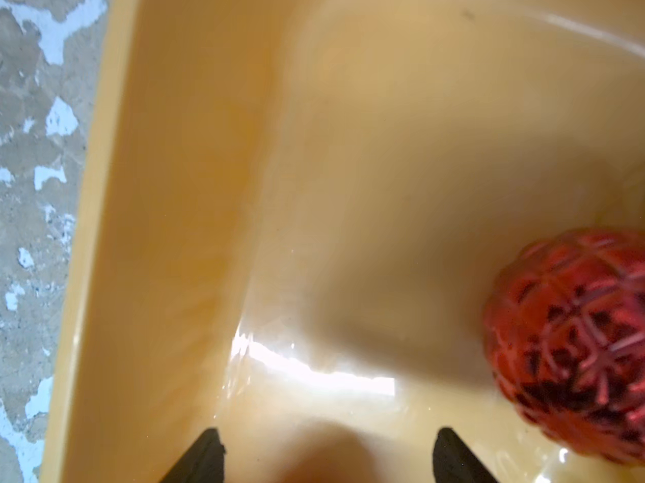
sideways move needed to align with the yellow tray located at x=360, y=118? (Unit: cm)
right: 1.1cm
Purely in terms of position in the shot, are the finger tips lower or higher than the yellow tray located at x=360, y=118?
lower
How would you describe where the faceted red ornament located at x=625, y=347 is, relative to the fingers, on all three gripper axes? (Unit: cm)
right: 6.1cm / up: 4.0cm / back: 0.7cm
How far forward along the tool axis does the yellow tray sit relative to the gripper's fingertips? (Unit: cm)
roughly 6.2cm
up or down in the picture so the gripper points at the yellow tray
up
